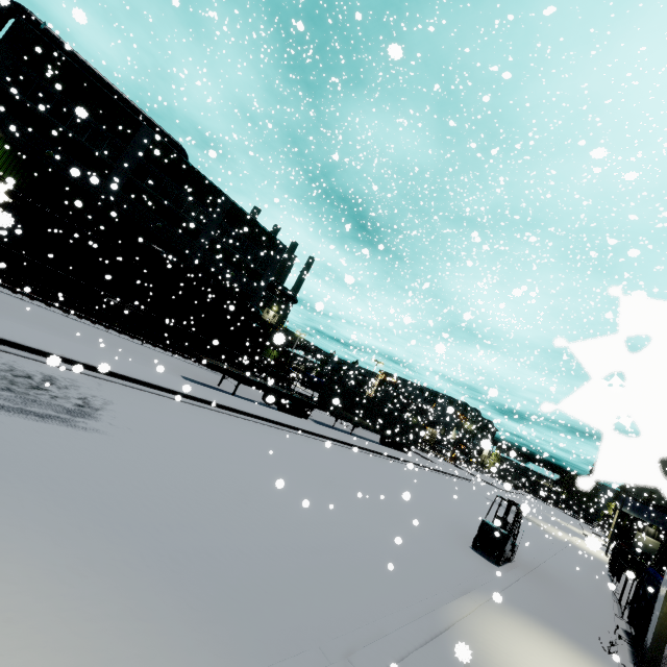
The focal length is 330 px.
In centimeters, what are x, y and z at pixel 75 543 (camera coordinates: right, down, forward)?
(-327, 266, 423)

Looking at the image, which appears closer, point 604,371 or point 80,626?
point 604,371

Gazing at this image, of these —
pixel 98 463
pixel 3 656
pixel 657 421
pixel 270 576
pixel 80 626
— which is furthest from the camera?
pixel 98 463

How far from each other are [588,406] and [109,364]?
15.1 m

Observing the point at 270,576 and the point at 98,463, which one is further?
the point at 98,463

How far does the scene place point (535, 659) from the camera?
6371mm

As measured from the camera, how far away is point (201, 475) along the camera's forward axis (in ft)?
25.6

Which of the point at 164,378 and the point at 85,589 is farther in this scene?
the point at 164,378

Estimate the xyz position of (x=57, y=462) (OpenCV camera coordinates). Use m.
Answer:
(-4.69, 2.19, 5.68)

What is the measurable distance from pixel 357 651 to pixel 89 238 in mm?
26219

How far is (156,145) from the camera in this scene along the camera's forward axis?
27.7 metres

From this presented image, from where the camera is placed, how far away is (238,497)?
7.60m

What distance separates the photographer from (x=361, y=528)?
9352mm

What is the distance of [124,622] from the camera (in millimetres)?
3531

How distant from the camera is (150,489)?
20.4 feet

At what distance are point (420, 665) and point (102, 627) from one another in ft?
13.5

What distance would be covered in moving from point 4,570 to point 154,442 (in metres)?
5.04

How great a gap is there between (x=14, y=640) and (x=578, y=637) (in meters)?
11.8

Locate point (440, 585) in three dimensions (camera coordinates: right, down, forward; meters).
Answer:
(2.64, 6.21, 8.23)

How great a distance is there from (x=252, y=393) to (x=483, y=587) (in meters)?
20.6

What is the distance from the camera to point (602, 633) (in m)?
9.71

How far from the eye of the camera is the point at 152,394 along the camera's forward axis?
1241cm

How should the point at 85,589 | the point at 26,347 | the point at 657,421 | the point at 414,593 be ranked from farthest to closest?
the point at 26,347 → the point at 414,593 → the point at 85,589 → the point at 657,421
